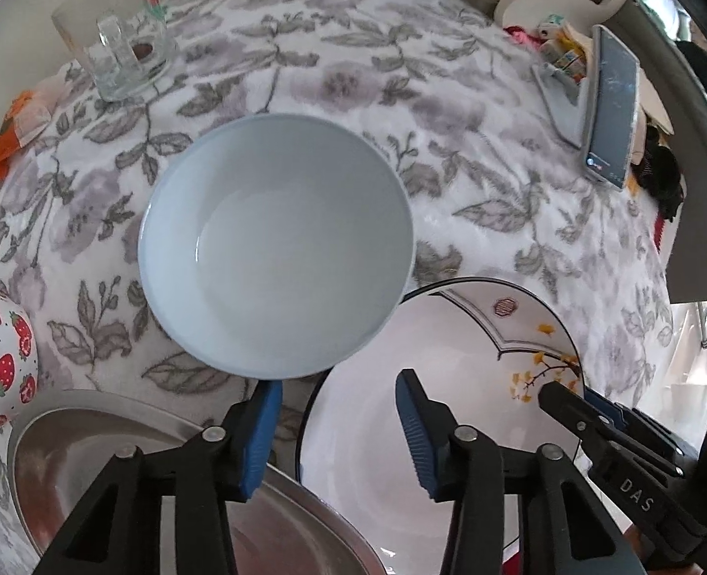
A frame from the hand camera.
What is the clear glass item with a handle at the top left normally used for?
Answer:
It is normally used for holding drinks.
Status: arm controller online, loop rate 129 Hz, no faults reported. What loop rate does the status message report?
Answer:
129 Hz
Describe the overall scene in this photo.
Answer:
A table covered with a grey-and-white floral cloth holds a plain pale bowl, a dark-rimmed white dish with a floral design, and a shiny metal dish. A clear glass mug sits at the top left, and a phone-like device is at the upper right. Black gripper parts with blue pads reach in from the bottom.
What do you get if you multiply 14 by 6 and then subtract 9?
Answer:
You get 75, because 14 times 6 is 84 and 84 minus 9 is 75.
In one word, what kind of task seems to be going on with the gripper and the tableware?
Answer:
Grasping
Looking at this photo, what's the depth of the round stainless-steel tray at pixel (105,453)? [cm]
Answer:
Roughly 10.1 centimeters
